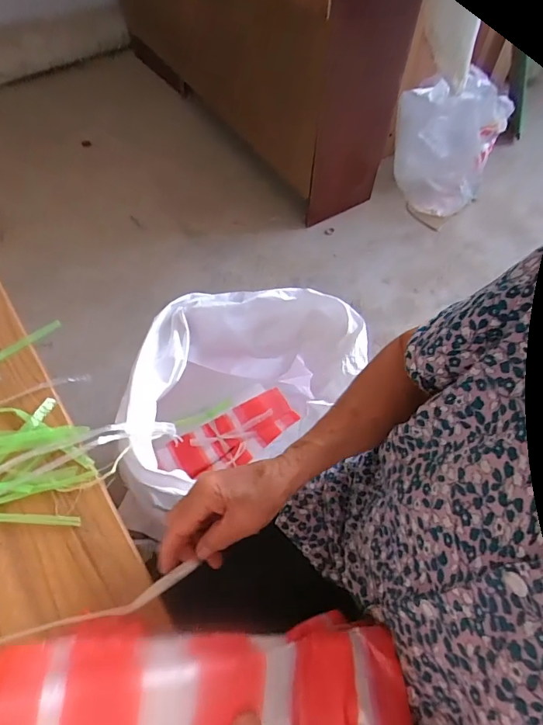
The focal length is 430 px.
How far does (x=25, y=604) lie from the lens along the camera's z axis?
0.389 meters

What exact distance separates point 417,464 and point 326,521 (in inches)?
5.35

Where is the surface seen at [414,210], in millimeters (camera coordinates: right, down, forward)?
(386, -409, 1165)

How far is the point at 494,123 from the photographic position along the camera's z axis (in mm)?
1035

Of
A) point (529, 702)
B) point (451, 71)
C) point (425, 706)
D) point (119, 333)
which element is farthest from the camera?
point (119, 333)

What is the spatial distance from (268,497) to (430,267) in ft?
3.049

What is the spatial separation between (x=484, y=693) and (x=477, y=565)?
7.2 centimetres

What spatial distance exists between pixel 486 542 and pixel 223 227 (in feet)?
3.753

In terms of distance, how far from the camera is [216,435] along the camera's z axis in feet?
2.748

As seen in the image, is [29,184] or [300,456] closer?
[300,456]

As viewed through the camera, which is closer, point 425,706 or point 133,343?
point 425,706

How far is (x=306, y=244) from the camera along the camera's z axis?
1.151 meters

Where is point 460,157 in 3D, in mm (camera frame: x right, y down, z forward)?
(470, -510, 1075)

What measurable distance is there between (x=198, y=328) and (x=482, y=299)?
1.516 feet

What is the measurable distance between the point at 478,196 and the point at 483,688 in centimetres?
117.8

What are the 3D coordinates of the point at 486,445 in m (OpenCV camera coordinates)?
(0.145, 0.056, 0.291)

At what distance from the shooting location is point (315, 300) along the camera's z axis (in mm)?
674

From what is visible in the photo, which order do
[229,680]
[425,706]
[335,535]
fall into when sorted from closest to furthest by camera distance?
1. [229,680]
2. [425,706]
3. [335,535]

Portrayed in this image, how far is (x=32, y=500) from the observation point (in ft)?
1.420

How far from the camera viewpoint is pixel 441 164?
3.557ft

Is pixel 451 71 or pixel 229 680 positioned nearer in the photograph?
pixel 229 680

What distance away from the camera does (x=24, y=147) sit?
133.6 centimetres

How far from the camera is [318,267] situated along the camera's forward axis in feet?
3.667
